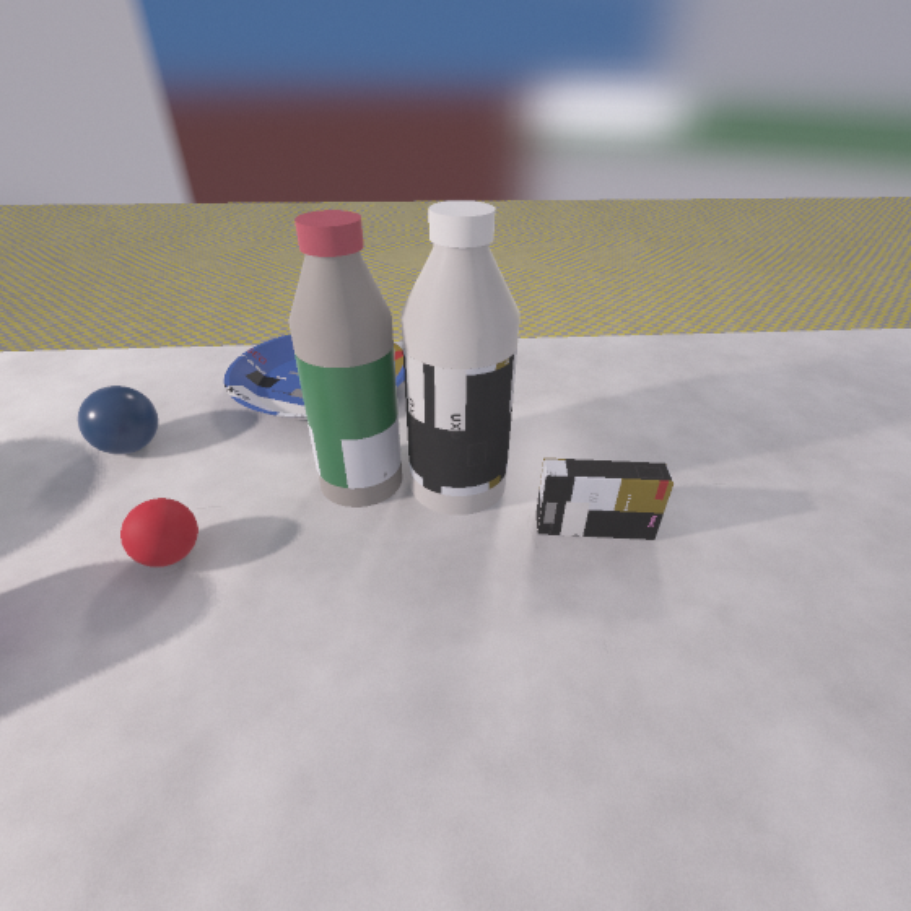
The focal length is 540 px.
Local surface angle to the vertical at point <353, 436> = 0 deg
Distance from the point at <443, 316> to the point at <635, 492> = 13.4 centimeters
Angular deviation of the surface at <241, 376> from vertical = 51 deg
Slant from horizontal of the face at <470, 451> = 90 deg
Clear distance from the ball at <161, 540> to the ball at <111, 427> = 7.8 centimeters
